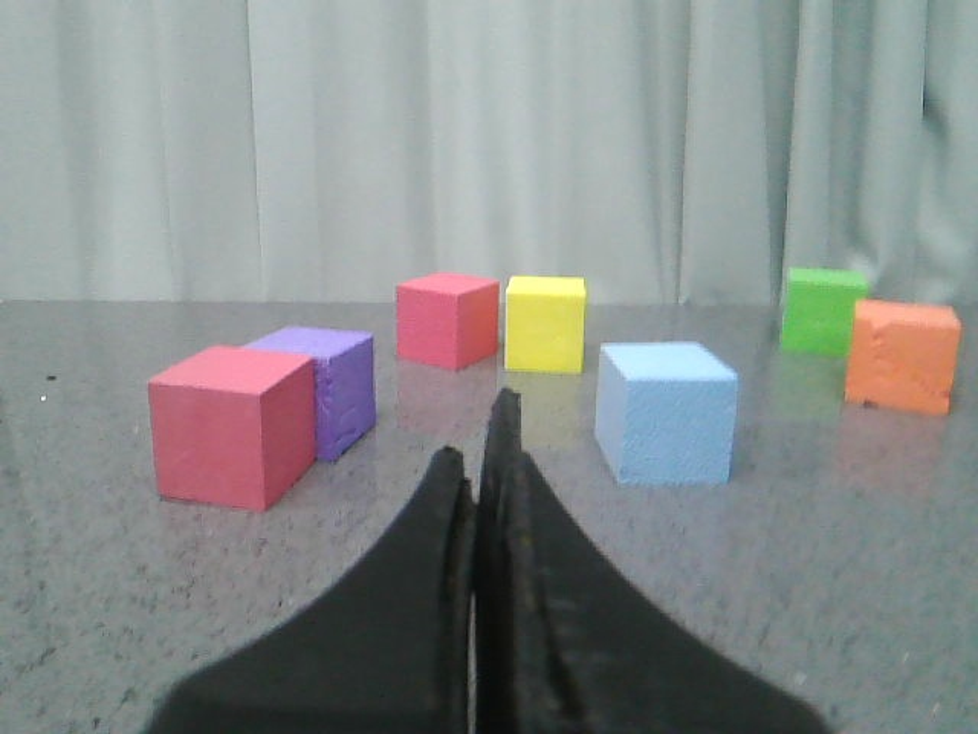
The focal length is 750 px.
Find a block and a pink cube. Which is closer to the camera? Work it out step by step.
Block: at (233, 413), depth ≈ 35.8 cm
Pink cube: at (446, 309), depth ≈ 57.1 cm
Compare the depths: 35.8 < 57.1
Closer: block
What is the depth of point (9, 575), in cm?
31.4
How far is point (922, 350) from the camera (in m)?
0.498
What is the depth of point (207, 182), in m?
0.765
